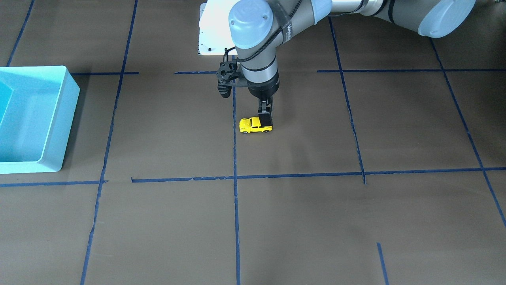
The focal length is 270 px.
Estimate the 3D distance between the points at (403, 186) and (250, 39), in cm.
68.3
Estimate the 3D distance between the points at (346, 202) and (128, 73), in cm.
85.5
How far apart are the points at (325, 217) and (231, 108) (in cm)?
46.1
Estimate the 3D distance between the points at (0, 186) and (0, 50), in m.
0.533
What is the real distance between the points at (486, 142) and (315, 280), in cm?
74.8
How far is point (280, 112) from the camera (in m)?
0.937
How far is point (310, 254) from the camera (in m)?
0.753
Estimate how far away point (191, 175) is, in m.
0.830
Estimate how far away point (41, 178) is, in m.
0.810
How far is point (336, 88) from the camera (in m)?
0.983
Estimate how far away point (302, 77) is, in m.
1.004
